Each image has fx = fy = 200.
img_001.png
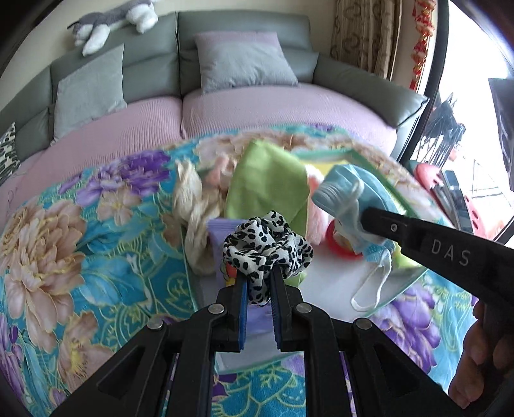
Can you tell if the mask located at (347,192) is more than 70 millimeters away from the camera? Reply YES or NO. YES.
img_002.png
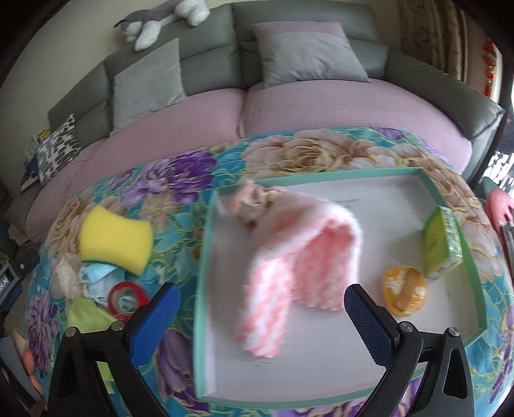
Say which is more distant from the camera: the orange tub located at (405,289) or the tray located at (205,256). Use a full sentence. Looking at the orange tub located at (405,289) and the tray located at (205,256), the one further back is the tray.
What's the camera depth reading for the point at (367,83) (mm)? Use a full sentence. Seen from the camera, the point at (367,83) lies at a depth of 497 millimeters.
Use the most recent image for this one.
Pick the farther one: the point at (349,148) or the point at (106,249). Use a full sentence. Of the point at (349,148) and the point at (106,249), the one farther from the camera is the point at (349,148).
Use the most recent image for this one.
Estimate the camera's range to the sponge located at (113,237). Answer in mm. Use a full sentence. The sponge located at (113,237) appears at a camera distance of 184 millimeters.
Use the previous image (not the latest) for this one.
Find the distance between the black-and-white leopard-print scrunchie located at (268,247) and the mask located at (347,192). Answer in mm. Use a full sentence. The Euclidean distance from the black-and-white leopard-print scrunchie located at (268,247) to the mask located at (347,192) measures 74 millimeters.
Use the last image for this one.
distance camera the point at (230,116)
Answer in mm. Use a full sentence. From where the picture was taken, the point at (230,116) is about 494 millimeters away.
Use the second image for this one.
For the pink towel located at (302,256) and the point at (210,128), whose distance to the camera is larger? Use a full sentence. Between the point at (210,128) and the pink towel located at (302,256), the one that lies farther from the camera is the point at (210,128).
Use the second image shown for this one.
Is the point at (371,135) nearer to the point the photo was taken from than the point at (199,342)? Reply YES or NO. NO.
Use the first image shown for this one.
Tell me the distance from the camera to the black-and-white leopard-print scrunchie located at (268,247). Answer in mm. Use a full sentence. The camera sees the black-and-white leopard-print scrunchie located at (268,247) at a depth of 122 millimeters.
